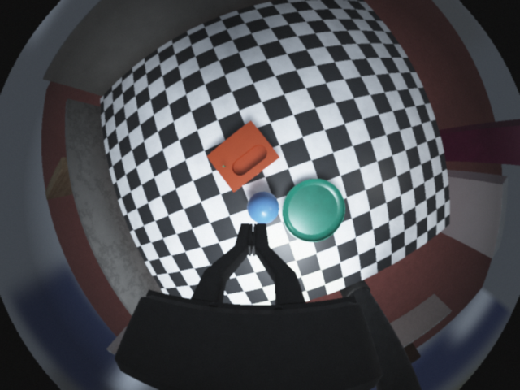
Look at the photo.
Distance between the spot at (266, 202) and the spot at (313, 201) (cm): 12.4
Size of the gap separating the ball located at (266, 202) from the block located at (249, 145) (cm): 3.2
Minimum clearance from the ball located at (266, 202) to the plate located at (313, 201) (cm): 1.1
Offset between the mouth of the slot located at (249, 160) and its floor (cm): 1.5
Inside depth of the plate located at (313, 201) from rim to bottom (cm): 1.2
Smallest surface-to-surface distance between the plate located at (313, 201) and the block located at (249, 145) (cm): 7.1
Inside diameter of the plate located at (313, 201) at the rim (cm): 15.0
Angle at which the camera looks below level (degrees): 80
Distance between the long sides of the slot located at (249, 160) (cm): 3.6
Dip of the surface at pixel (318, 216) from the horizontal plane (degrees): 0
